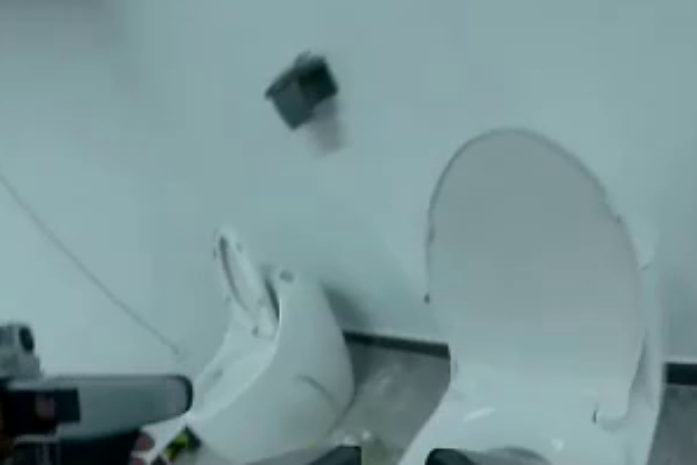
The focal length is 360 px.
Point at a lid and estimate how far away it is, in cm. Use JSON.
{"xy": [536, 278], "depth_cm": 51.8}
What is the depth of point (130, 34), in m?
1.220
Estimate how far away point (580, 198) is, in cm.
42.8
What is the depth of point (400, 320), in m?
1.384
